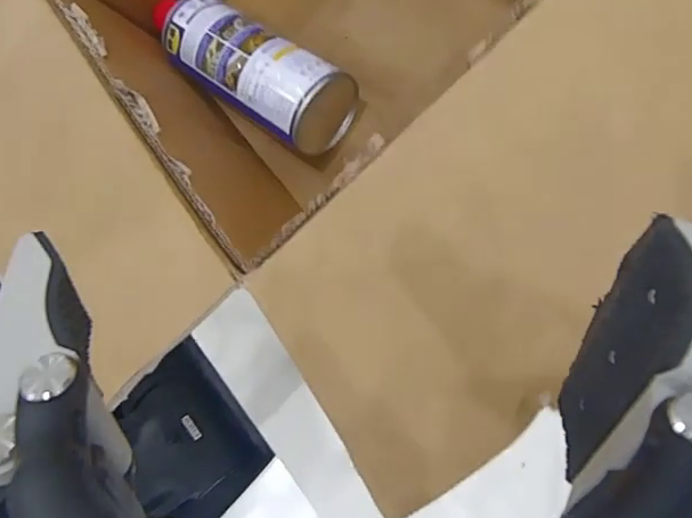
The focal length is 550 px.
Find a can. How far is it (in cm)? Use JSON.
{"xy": [259, 71], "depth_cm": 37.9}
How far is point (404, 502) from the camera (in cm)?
20.0
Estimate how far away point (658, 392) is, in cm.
7.5
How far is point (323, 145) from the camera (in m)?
0.401
